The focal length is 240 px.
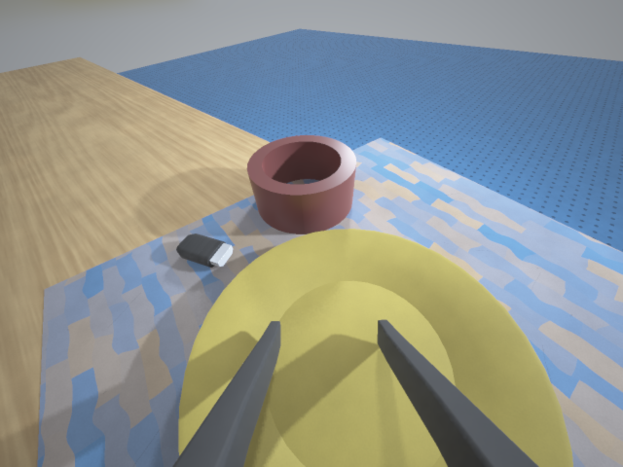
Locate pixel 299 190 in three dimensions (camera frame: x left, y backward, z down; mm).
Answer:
(10, -203, -36)

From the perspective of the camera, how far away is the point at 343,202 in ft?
0.744

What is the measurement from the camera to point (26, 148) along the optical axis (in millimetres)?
387

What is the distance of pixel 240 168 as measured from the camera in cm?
31.8

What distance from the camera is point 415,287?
18.2 cm

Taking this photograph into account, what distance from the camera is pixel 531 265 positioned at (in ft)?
0.656

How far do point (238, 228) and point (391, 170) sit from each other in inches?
7.63

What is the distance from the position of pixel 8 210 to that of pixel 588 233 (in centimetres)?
174.9

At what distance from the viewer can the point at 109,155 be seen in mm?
359

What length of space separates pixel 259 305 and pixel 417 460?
0.122 metres

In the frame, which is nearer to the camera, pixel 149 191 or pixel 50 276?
pixel 50 276

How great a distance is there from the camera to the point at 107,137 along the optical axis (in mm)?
400

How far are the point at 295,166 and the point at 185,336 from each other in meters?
0.197

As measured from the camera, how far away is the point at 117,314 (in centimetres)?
18.7

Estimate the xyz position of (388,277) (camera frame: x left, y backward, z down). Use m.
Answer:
(-0.060, -0.190, 0.034)

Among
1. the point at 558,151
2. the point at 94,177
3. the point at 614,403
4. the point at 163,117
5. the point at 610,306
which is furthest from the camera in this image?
the point at 558,151

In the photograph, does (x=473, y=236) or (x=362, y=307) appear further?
(x=473, y=236)
